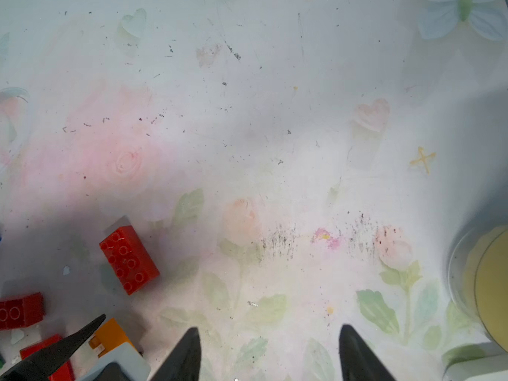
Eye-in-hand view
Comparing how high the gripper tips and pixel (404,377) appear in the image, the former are higher.
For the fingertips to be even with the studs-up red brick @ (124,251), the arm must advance 0.156 meters.
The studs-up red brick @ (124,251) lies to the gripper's left.
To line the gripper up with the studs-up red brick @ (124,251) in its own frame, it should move 0.154 meters left and 0.088 meters down.
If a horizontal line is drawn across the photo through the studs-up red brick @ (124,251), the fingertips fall below it.
